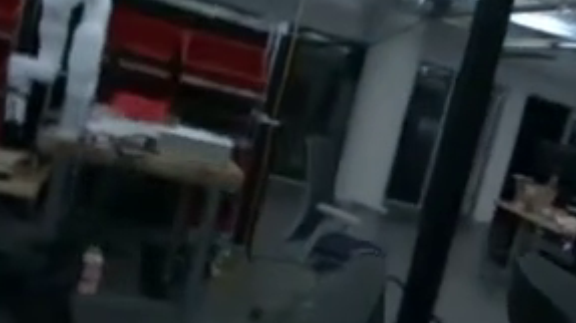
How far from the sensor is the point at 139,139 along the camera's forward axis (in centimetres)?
280.1

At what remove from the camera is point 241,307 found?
13.033ft

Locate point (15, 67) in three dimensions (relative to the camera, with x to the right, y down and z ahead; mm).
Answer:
(-1044, -365, 2735)

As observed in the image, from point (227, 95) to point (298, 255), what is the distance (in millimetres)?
1351

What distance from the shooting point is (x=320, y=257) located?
13.076ft

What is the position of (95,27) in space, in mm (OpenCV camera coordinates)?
(-724, -515, 2655)

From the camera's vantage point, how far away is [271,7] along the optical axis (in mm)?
5312

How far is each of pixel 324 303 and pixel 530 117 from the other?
5.41 meters

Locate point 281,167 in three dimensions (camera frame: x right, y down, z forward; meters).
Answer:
(-0.028, 0.049, 5.189)

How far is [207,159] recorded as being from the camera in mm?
2870

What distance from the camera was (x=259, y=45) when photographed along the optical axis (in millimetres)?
4959

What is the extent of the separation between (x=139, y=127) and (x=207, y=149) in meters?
0.31

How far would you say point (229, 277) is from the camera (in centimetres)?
442.0

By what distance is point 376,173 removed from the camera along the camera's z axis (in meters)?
5.07

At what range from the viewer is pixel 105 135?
275.9 centimetres

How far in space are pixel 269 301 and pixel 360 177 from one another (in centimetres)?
134.9

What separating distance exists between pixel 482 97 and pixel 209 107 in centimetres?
408.7
